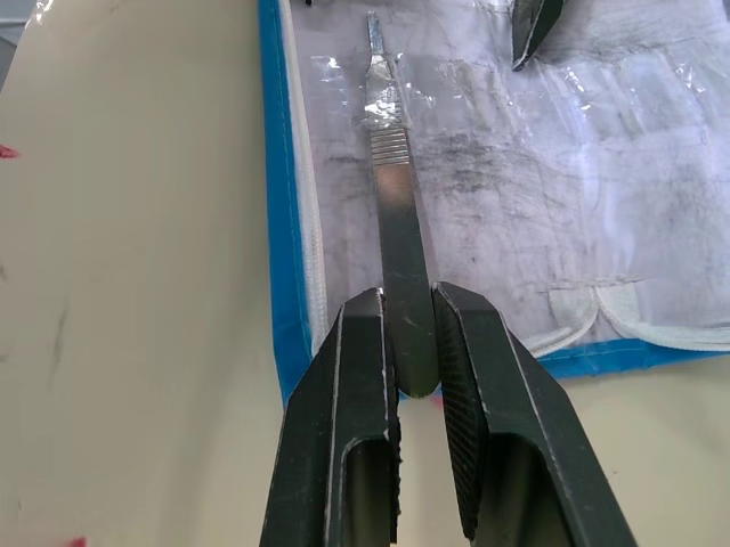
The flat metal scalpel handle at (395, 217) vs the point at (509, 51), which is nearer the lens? the flat metal scalpel handle at (395, 217)
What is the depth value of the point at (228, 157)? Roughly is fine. 0.14 meters
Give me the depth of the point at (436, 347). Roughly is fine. 0.09 meters
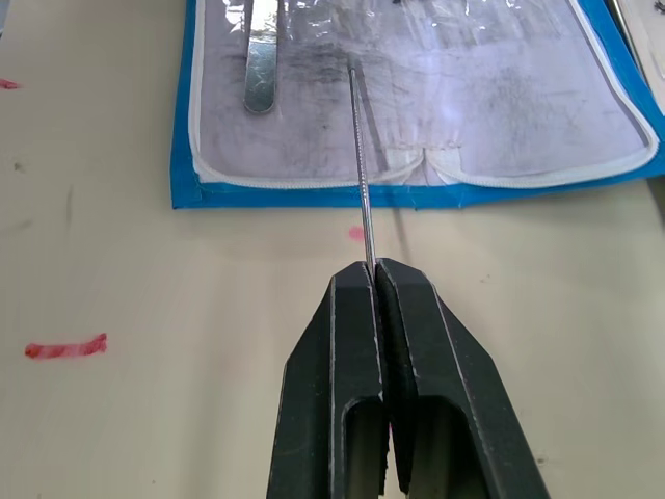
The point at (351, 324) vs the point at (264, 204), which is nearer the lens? the point at (351, 324)
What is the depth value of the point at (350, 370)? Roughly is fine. 0.06 meters
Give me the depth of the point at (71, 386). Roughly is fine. 0.12 meters
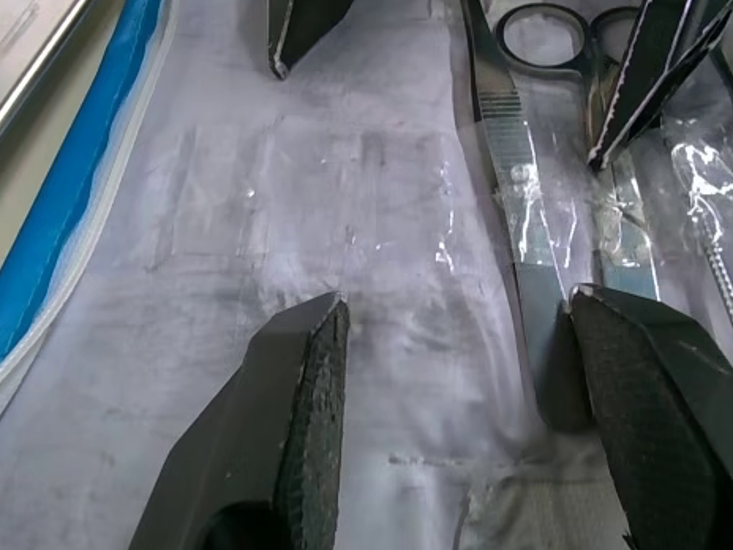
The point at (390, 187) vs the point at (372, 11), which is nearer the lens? the point at (390, 187)
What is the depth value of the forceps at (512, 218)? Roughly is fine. 0.11 meters
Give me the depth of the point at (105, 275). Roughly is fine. 0.11 meters
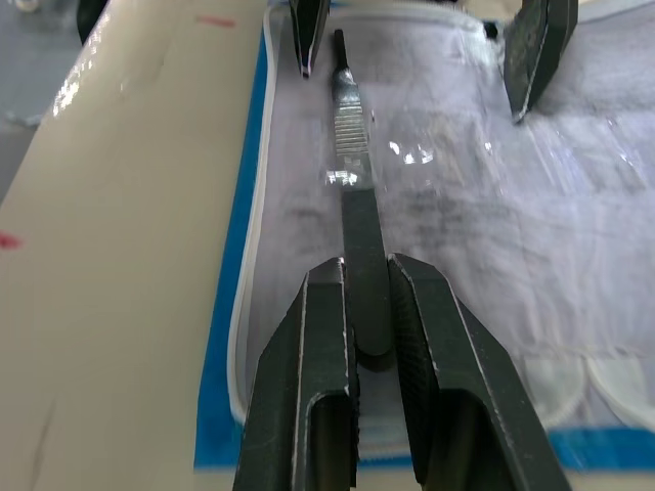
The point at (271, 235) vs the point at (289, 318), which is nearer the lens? the point at (289, 318)
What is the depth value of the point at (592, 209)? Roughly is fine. 0.13 meters
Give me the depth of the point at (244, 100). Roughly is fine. 0.15 meters
